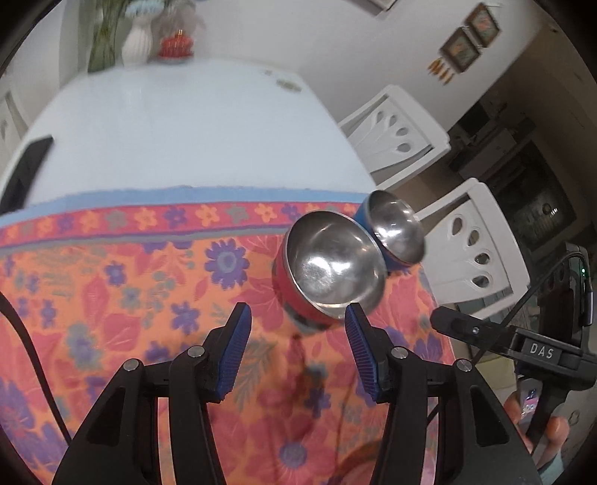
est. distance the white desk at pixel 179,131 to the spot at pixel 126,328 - 311 mm
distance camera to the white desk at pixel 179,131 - 310 mm
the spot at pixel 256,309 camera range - 228 mm
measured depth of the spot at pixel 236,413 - 168 mm
